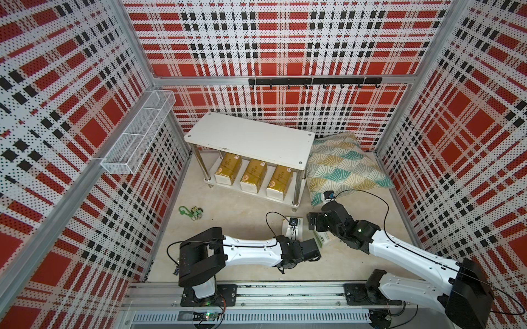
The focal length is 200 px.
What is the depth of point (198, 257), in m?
0.463
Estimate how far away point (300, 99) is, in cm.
102.6
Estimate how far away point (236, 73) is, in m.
0.911
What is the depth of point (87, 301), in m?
0.601
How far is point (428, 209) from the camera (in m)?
0.883
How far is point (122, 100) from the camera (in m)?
0.754
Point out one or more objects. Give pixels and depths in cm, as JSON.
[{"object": "white two-tier shelf", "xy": [267, 161], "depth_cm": 73.9}, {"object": "aluminium base rail", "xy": [293, 304], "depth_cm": 74.3}, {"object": "green gold patterned cushion", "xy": [338, 163], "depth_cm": 95.3}, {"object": "green figure keychain", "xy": [195, 213], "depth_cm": 95.4}, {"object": "white wire mesh basket", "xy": [125, 158], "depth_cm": 69.4}, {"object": "green circuit board", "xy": [196, 316], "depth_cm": 73.5}]
